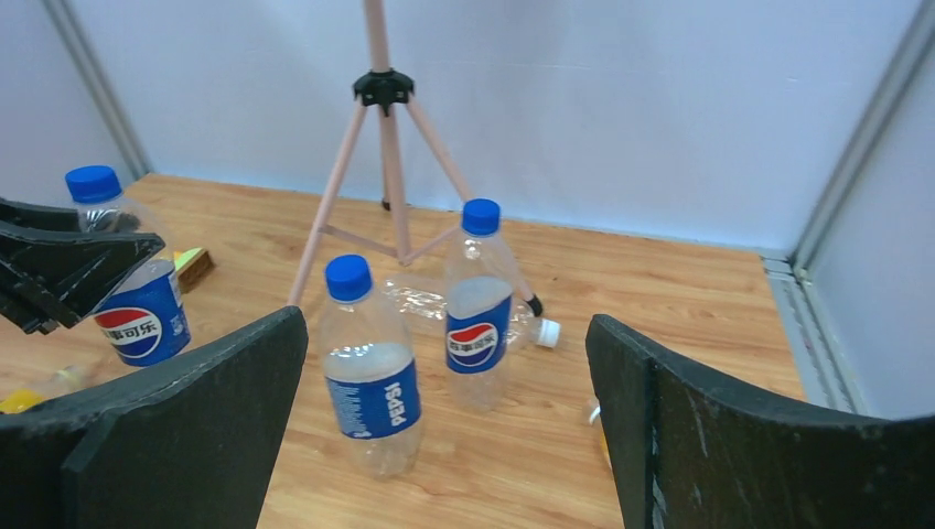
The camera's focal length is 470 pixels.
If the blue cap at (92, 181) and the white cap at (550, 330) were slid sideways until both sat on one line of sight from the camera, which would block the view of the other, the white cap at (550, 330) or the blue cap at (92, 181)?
The blue cap
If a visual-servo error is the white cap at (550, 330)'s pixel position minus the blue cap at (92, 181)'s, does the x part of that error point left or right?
Right
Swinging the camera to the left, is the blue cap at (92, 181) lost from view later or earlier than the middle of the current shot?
Later
